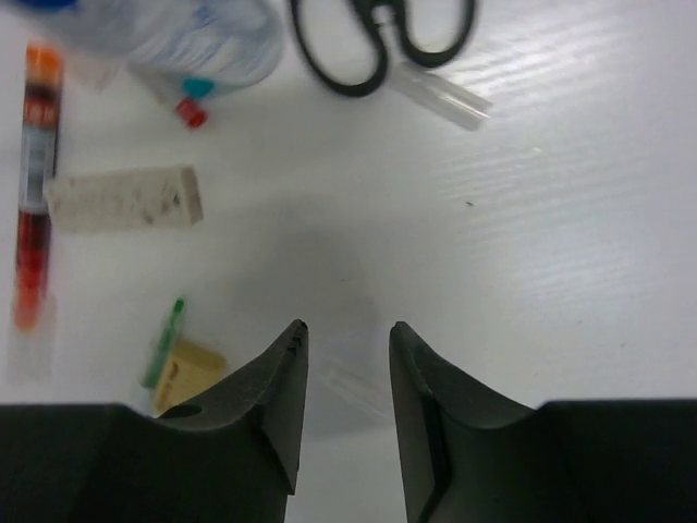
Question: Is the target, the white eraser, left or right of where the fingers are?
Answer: left

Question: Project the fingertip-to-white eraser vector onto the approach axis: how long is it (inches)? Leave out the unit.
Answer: 1.5

